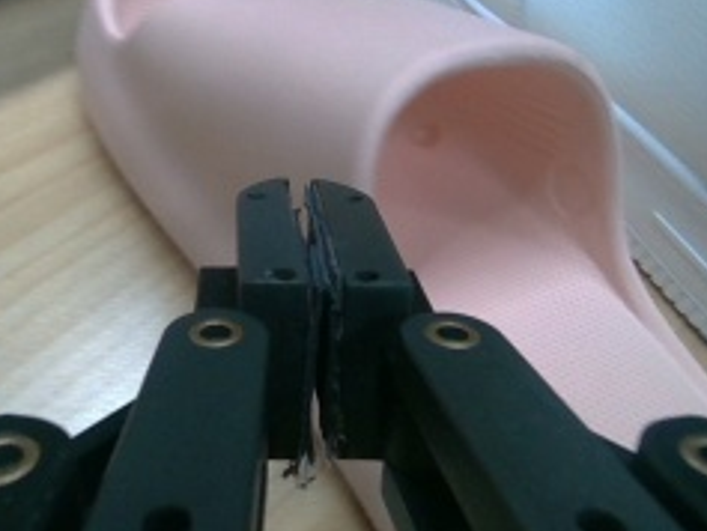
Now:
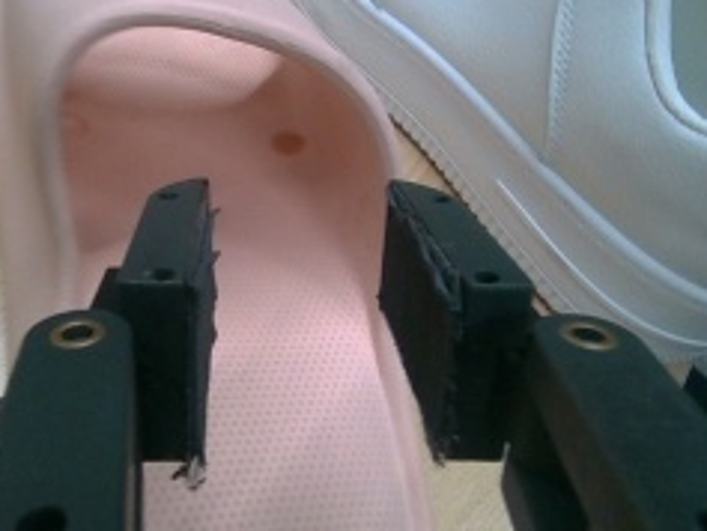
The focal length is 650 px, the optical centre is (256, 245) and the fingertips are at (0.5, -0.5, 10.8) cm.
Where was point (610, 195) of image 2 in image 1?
out of view
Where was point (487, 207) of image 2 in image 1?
[641, 241]
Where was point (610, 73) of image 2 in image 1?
out of view
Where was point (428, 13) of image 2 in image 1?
[576, 37]
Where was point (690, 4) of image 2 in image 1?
out of view
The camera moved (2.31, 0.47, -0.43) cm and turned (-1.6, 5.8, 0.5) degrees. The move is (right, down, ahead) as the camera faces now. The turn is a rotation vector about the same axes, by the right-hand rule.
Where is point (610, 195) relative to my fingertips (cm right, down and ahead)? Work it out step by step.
Same point in image 1: out of view, so can't triangulate
Estimated depth ≈ 18.4 cm
Right of the camera = (x - centre x) * depth / focal length = (610 - 256) * 18.4 / 650 = 10.0 cm
Down from the camera = (y - centre y) * depth / focal length = (195 - 245) * 18.4 / 650 = -1.4 cm
Offset = (right, down, depth) - fingertips = (10.0, -1.4, 18.4) - (0.5, -0.5, 10.8) = (9.5, -0.9, 7.6) cm
Would the fingertips close on that exact spot? no
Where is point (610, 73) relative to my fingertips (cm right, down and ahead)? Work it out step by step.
Same point in image 1: out of view, so can't triangulate
Estimated depth ≈ 17.7 cm
Right of the camera = (x - centre x) * depth / focal length = (610 - 256) * 17.7 / 650 = 9.6 cm
Down from the camera = (y - centre y) * depth / focal length = (73 - 245) * 17.7 / 650 = -4.7 cm
Offset = (right, down, depth) - fingertips = (9.6, -4.7, 17.7) - (0.5, -0.5, 10.8) = (9.1, -4.2, 6.9) cm
Would the fingertips close on that exact spot? no
